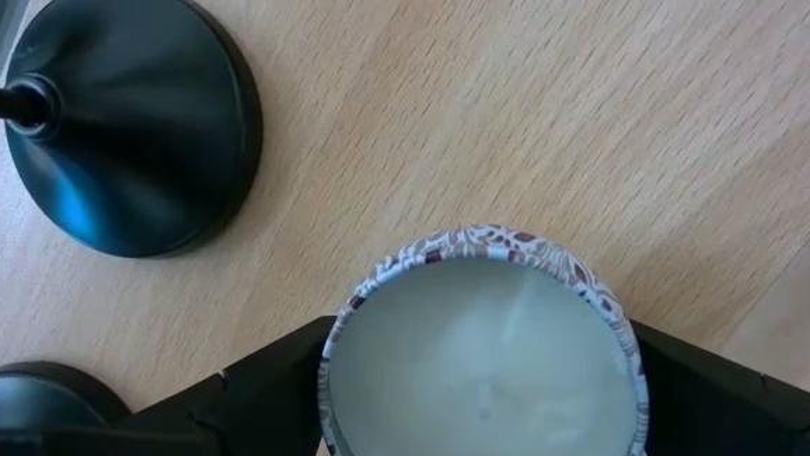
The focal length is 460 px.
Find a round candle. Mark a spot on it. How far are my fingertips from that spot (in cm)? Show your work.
Where the fingertips would meet: pixel (478, 335), depth ≈ 11.0 cm
Round candle: pixel (482, 386), depth ≈ 9.2 cm
Forward = object depth - fingertip depth = 9.2 - 11.0 = -1.8 cm
Right of the fingertips ≈ -0.1 cm
Down from the fingertips ≈ 0.7 cm
Distance = √(forward² + right² + down²) = √((-1.8)² + (-0.1)² + 0.7²) = 1.9 cm
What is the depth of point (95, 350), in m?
0.14
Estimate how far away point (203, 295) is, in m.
0.13
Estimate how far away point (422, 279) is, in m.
0.09
